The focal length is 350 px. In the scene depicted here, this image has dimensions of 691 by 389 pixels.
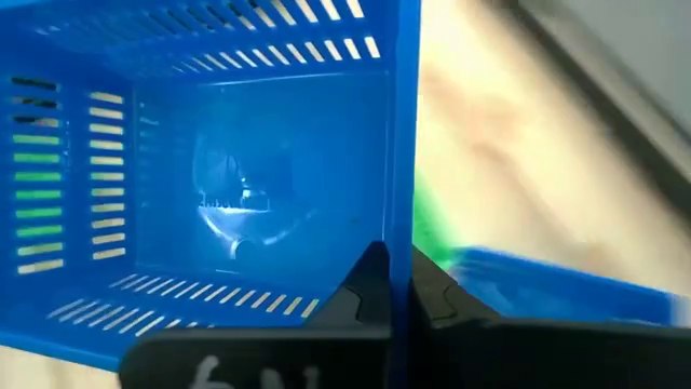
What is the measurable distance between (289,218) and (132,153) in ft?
0.38

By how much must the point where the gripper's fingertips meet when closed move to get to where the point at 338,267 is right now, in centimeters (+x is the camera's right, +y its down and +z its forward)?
(-1.5, 1.9, 7.7)

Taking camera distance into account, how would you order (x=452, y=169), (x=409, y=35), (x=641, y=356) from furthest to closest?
1. (x=452, y=169)
2. (x=409, y=35)
3. (x=641, y=356)

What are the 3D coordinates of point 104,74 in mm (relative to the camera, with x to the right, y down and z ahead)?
(-144, -72, 205)

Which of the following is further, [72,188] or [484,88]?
[484,88]

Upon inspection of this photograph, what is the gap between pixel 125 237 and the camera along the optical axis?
222 millimetres

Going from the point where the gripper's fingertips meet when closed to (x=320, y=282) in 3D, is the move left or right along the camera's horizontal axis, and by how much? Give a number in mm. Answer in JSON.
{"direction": "left", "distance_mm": 25}

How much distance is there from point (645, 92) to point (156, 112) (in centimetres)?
43.0

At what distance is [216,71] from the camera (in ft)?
0.64

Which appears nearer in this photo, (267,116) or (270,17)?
(270,17)

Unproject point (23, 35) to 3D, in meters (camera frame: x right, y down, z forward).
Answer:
(-0.158, -0.078, 0.169)

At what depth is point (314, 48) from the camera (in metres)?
0.17

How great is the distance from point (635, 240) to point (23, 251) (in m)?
0.44

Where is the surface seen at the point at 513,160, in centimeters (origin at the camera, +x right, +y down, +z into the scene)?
(16.4, -3.5, 34.3)

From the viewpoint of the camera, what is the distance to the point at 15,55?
17.2 centimetres

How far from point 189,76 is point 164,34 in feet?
0.14

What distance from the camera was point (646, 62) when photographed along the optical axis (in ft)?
1.14

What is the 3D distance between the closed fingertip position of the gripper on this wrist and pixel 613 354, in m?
0.08

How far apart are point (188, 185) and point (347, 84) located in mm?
115

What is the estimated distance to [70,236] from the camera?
7.74 inches

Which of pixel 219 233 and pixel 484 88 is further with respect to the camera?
pixel 484 88

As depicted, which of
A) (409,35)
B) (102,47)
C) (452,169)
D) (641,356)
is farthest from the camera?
(452,169)

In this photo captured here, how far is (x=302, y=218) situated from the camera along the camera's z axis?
193mm

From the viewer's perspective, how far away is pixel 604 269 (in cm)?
30.2

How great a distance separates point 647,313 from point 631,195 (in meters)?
0.11

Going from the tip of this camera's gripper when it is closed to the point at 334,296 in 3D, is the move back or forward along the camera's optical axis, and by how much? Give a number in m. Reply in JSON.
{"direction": "back", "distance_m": 0.040}

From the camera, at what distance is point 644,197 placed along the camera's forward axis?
1.029ft
